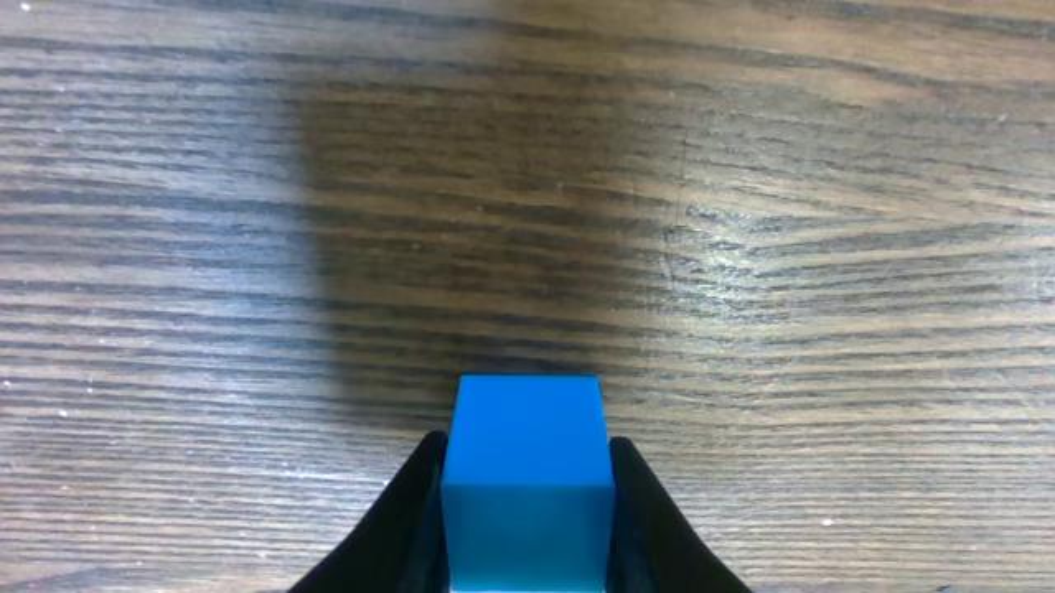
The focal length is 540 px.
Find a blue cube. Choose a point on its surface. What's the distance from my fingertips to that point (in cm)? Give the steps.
Where the fingertips would meet: pixel (526, 468), depth ≈ 9.9 cm
Blue cube: pixel (529, 488), depth ≈ 7.7 cm
Forward = object depth − fingertip depth = 7.7 − 9.9 = -2.2 cm
Right of the fingertips ≈ 0.0 cm
Down from the fingertips ≈ -0.4 cm
Total distance = √(forward² + right² + down²) = √((-2.2)² + 0.0² + (-0.4)²) = 2.2 cm
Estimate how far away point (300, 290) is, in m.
0.093
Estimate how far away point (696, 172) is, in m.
0.084
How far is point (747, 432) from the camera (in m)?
0.108
